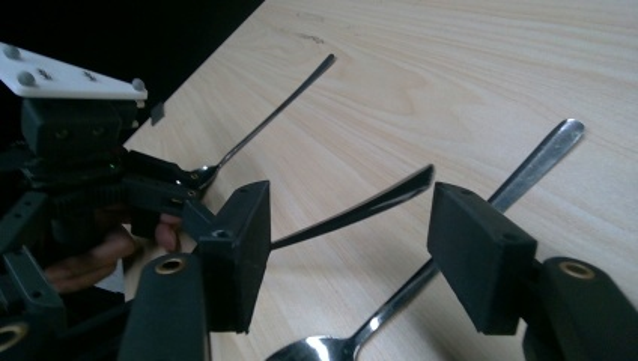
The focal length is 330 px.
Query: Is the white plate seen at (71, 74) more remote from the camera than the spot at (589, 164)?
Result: yes
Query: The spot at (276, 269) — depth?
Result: 18.5 cm
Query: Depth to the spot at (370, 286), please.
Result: 15.0 cm
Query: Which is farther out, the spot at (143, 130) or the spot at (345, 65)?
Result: the spot at (143, 130)
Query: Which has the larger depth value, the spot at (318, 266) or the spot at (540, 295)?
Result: the spot at (318, 266)
